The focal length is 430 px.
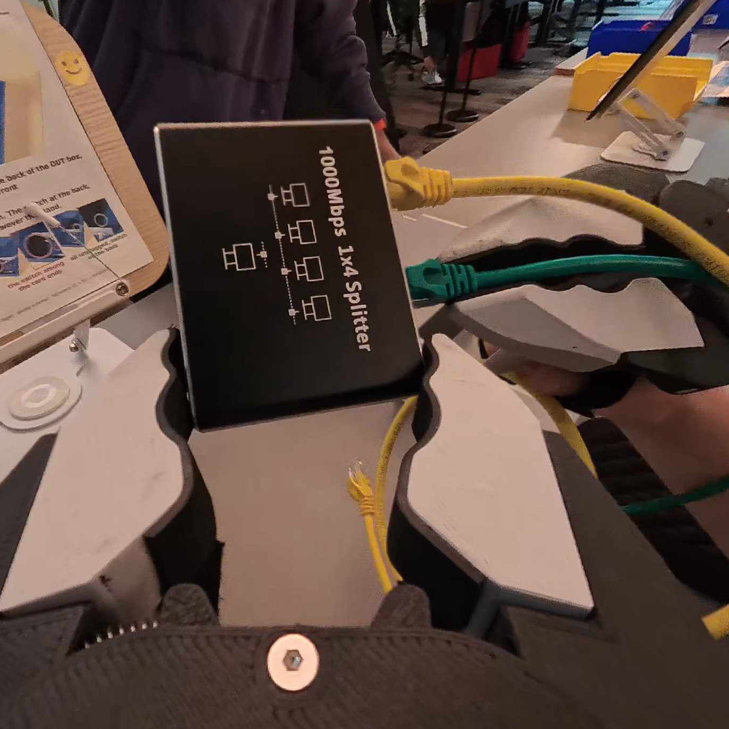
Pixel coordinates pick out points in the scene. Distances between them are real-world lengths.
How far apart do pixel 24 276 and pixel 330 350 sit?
33.8 centimetres

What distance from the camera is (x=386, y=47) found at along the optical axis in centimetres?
444.6

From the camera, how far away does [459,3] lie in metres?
3.373

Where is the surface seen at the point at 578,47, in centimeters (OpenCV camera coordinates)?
(220.9, -338.6, 493.9)

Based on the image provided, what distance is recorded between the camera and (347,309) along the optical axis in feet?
0.377

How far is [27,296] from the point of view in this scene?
0.312 metres

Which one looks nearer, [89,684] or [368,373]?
[89,684]

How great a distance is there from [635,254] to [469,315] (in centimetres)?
7.7

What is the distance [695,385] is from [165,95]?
0.696m

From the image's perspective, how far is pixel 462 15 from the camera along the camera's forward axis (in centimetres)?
343.2

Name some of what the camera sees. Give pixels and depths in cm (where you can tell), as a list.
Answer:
- green cord [437,283]
- loose yellow plug [359,489]: 34.5 cm
- dark hoodie [193,17]: 54.4 cm
- black switch [293,272]: 11.1 cm
- yellow cord [409,183]

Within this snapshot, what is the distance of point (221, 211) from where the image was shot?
0.108 m

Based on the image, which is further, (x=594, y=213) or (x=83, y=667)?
(x=594, y=213)

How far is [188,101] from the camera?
597 mm

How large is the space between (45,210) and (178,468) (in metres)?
0.366

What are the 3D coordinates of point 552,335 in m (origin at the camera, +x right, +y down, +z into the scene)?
(0.056, -0.009, 0.143)

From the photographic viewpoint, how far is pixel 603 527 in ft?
0.247
